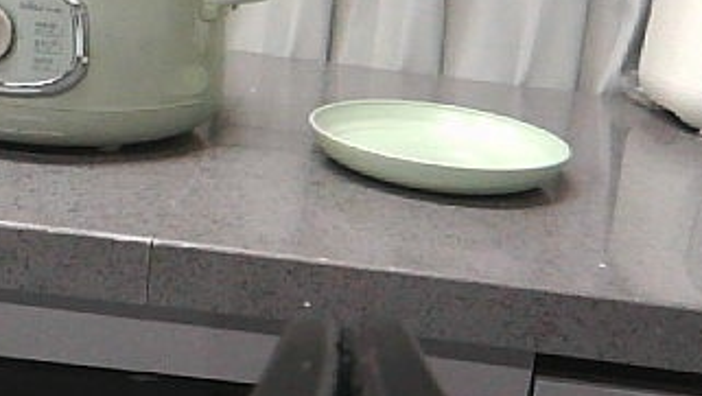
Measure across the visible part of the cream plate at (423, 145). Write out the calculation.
Real span ≈ 17.7 cm
Endpoints: (316, 132), (566, 163)
Span in pixels = √((566 − 316)² + (163 − 132)²) = 252 px
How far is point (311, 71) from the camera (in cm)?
117.6
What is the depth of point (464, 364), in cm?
63.7
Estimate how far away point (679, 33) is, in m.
1.071
